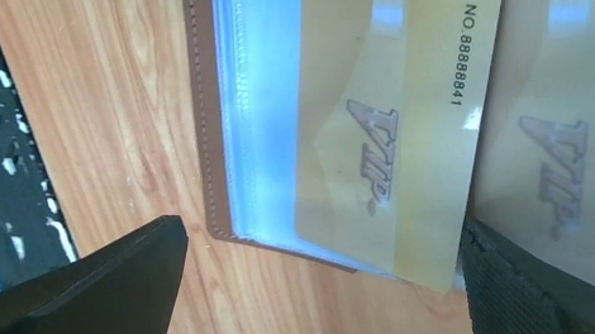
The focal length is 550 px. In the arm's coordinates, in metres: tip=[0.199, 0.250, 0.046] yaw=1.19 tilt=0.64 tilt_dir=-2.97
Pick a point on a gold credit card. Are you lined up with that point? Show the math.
Gold credit card: pixel (396, 27)
Where the gripper would land if lowered straight down: (337, 207)
Error right in the picture ≈ 0.017 m
Error up in the picture ≈ 0.053 m
Picture right, in the arm's axes = (cos(yaw), sin(yaw)) = (cos(1.19), sin(1.19)) = (0.372, 0.928)
Picture up, in the arm's axes = (-sin(yaw), cos(yaw)) = (-0.928, 0.372)
Move = error right * picture right + error up * picture up = 0.017 * (0.372, 0.928) + 0.053 * (-0.928, 0.372) = (-0.043, 0.035) m
Goal = tip + move = (0.199, 0.250) + (-0.043, 0.035) = (0.156, 0.285) m
Distance to move = sqrt((-0.043)^2 + 0.035^2) = 0.055 m
Lined up (within 0.02 m)? 0.055 >= 0.02, so no
